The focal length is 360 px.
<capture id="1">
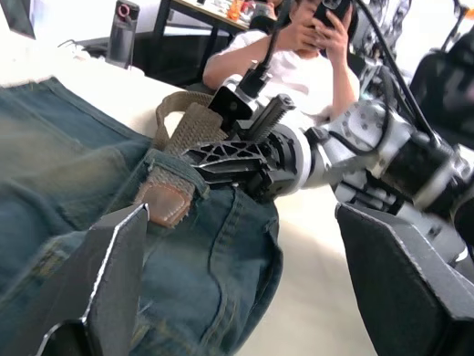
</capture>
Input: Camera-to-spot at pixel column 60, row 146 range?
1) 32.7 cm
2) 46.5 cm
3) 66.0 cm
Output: 1
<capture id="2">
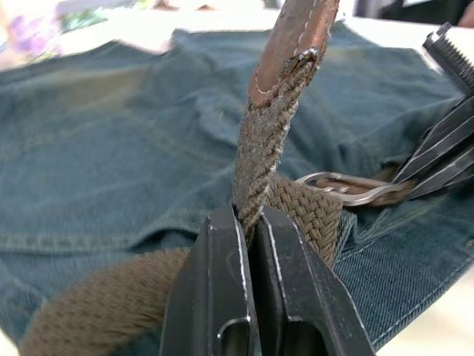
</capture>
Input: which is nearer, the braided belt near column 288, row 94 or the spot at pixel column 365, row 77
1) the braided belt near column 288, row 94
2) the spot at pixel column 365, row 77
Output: 1
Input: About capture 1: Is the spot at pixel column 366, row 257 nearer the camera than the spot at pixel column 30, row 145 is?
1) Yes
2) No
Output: 1
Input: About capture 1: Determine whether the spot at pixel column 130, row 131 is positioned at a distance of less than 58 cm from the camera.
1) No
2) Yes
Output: 2
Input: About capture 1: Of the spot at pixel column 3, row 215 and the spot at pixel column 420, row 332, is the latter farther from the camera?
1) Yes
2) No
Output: 2
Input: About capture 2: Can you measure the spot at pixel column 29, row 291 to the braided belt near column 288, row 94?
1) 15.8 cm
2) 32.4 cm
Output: 1
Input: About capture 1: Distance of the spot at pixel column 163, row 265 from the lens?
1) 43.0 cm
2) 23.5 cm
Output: 2
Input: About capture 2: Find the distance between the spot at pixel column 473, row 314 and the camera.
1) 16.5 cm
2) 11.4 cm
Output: 1
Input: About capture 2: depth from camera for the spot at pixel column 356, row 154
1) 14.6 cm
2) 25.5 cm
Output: 2
